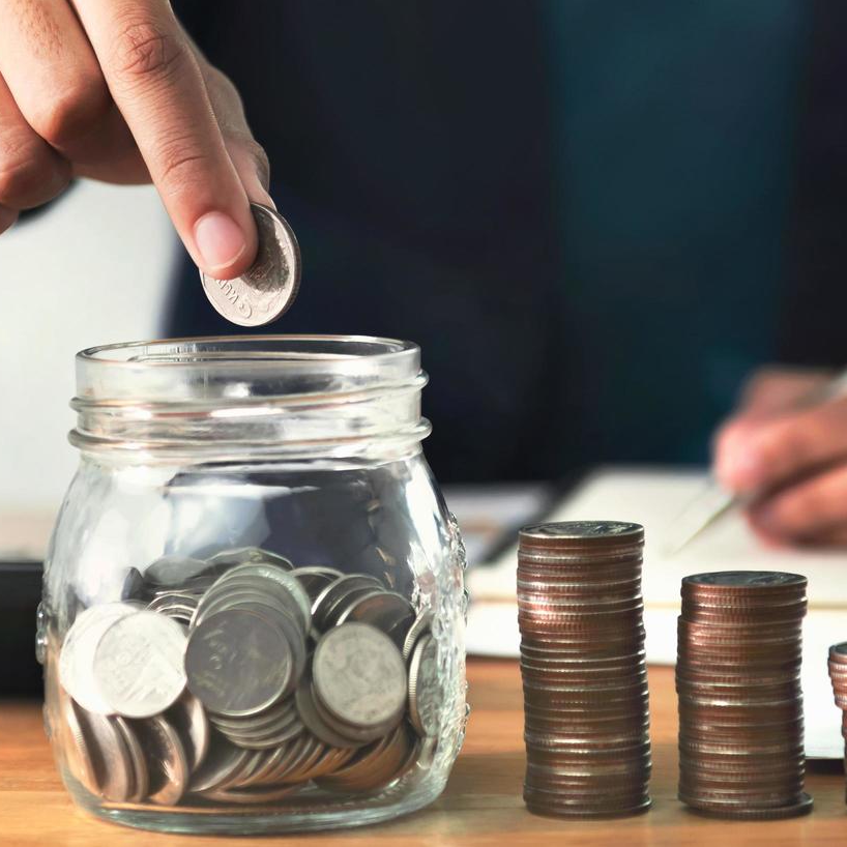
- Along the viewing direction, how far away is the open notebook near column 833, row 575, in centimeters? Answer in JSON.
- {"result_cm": 61.6}
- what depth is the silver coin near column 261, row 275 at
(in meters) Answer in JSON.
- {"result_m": 0.451}
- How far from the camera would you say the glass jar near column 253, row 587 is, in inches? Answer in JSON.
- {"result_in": 15.9}
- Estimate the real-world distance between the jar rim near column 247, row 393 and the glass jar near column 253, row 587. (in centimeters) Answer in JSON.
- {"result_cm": 3.7}
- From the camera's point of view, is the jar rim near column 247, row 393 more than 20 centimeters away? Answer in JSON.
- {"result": true}
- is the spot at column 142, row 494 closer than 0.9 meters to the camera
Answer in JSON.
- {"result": true}
